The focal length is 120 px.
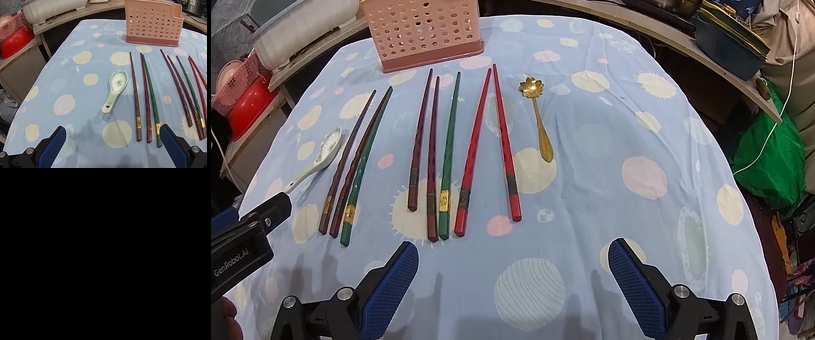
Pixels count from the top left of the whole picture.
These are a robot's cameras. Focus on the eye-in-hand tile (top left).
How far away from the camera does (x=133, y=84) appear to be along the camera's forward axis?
23.2 centimetres

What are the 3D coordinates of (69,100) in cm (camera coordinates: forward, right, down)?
(22.3, -6.9, 3.1)

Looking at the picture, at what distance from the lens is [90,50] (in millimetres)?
337

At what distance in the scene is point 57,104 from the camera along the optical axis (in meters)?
0.22

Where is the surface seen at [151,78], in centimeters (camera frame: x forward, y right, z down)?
(24.1, 10.5, -1.3)

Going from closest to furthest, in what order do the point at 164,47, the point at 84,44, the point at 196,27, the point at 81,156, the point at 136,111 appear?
the point at 81,156
the point at 136,111
the point at 164,47
the point at 84,44
the point at 196,27

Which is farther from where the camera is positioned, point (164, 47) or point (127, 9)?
point (164, 47)

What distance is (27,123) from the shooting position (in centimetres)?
18.9

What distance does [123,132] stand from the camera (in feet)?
0.55

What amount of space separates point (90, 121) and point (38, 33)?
49.2 cm

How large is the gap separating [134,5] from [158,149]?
0.34m

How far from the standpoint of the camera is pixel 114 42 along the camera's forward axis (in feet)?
1.20

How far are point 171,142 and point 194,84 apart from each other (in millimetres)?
219

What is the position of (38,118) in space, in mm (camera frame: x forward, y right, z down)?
(196, -131, 65)

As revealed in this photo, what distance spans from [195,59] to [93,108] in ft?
1.09

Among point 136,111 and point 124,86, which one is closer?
point 136,111

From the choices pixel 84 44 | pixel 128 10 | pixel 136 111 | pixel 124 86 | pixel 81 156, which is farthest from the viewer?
pixel 84 44

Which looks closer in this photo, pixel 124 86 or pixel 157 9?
pixel 124 86

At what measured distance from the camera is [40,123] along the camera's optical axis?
18.8cm

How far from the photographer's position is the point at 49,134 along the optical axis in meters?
0.17

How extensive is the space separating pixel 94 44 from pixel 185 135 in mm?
348

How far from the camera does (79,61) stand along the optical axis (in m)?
0.30

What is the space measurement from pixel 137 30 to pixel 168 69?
0.16 m
